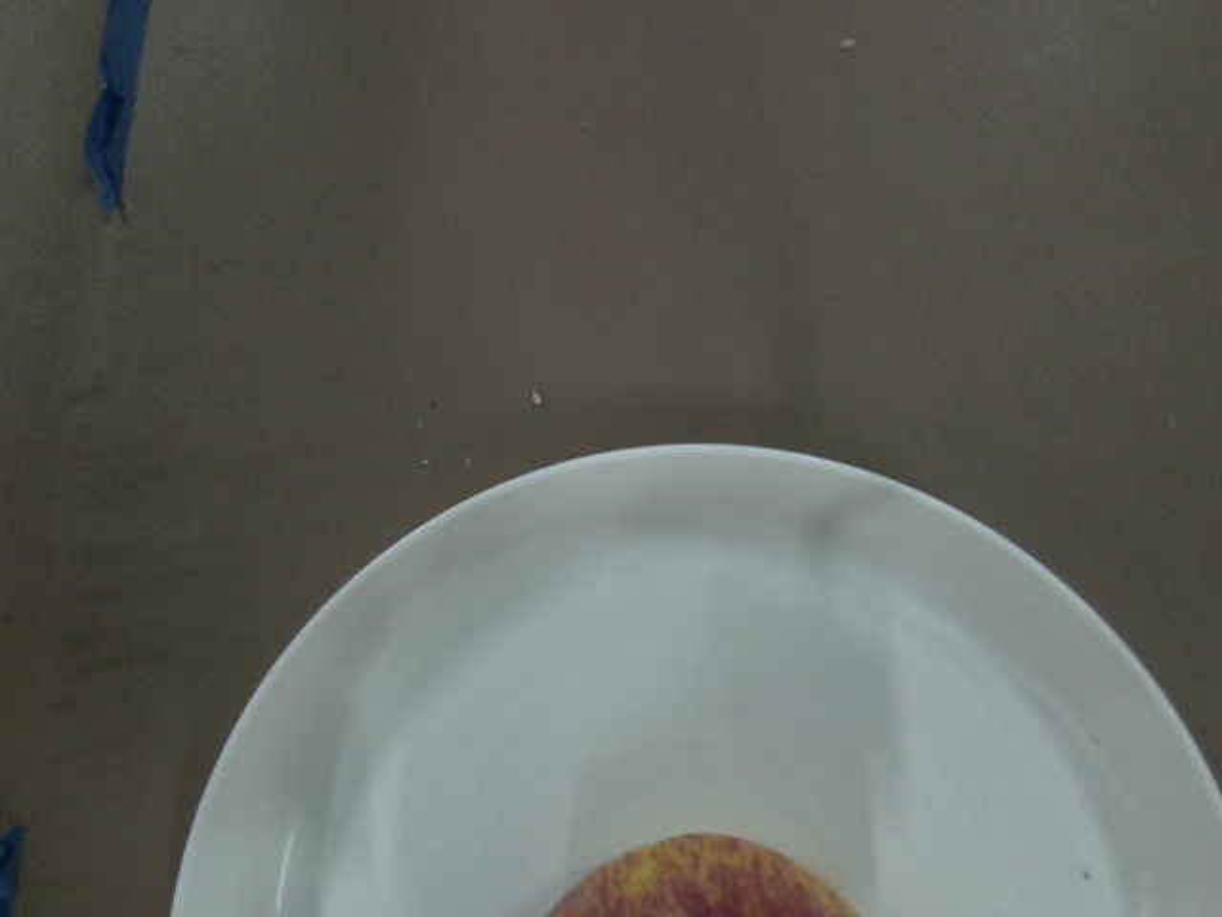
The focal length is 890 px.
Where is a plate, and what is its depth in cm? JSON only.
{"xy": [478, 671], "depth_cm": 16.9}
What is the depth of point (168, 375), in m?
0.188
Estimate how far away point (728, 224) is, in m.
0.187
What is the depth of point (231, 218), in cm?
19.2
